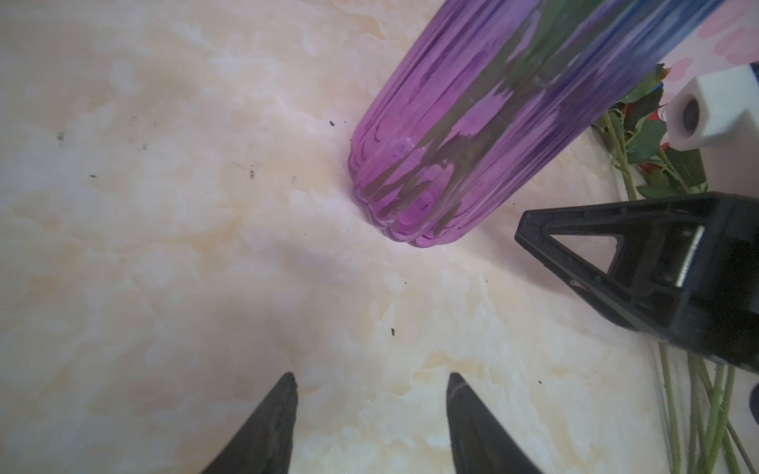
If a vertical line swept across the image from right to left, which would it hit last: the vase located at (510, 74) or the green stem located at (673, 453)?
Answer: the vase
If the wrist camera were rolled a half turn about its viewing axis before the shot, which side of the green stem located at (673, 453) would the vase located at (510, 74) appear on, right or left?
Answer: right
